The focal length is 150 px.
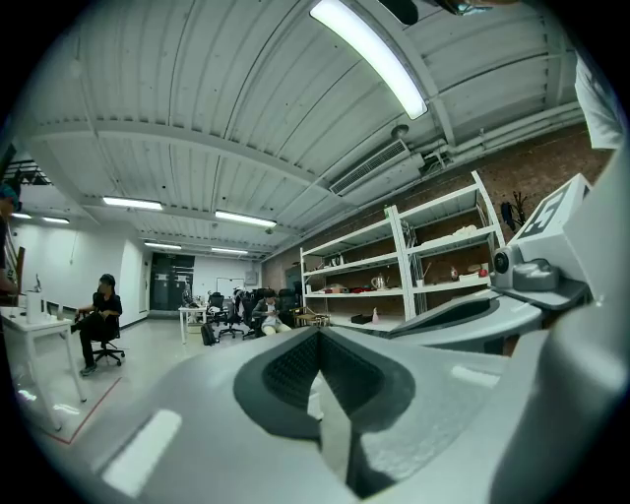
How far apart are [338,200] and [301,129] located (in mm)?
1709

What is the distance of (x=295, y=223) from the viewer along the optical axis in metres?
3.964

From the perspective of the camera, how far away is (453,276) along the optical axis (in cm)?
114.7

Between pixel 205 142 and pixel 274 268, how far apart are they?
474.6 cm

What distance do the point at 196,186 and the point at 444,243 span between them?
3.574m

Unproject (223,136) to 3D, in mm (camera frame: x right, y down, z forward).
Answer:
(-1102, -1400, 1315)

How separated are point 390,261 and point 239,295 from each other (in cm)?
340.3

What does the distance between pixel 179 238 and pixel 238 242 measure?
1992 mm

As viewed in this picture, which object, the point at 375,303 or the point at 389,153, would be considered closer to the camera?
the point at 389,153

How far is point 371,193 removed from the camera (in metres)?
2.235

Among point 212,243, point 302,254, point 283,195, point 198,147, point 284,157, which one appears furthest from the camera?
point 212,243

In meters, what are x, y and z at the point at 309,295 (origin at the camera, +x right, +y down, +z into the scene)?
(-0.141, 0.771, 2.699)

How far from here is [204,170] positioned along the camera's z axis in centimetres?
175.1

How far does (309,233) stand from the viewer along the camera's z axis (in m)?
3.830

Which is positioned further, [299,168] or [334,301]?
[334,301]

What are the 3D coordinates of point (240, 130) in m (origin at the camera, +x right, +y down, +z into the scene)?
(-0.876, -1.424, 1.302)

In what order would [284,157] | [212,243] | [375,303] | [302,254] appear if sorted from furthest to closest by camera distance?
1. [212,243]
2. [302,254]
3. [375,303]
4. [284,157]

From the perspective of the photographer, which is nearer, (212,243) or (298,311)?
(298,311)

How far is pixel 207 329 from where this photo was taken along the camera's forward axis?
95.86 inches

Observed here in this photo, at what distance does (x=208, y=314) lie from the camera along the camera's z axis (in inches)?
157.87

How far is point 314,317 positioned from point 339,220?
2000 mm

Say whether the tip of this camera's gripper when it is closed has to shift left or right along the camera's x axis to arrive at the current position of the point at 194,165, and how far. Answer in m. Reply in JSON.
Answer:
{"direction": "left", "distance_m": 1.791}

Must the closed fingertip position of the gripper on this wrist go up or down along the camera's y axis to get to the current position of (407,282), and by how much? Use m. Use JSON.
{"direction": "down", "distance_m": 0.233}

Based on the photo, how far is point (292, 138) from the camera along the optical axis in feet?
4.979

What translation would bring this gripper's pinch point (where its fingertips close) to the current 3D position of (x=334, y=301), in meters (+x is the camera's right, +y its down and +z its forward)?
(0.349, 0.943, 2.923)

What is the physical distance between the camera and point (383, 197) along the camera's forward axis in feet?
7.311

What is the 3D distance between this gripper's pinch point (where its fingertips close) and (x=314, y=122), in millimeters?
1951
